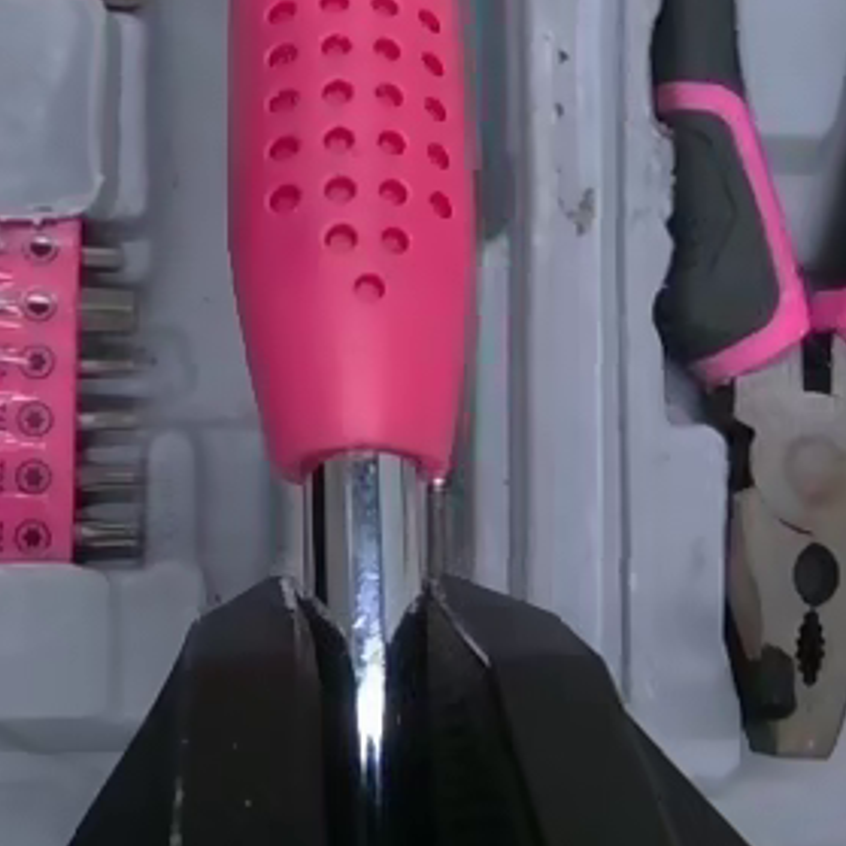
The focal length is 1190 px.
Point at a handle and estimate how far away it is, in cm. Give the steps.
Location: (347, 47)
Edge pixels: (231, 128), (465, 128)
Size in the image = 465 - 231 = 234 px
True size ~ 2.0 cm
Distance from the camera = focal length * true size / size in the image = 1190 * 2.0 / 234 = 10.2 cm
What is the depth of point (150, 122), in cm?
16.4
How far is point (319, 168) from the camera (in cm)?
9.7
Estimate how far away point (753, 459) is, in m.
0.17
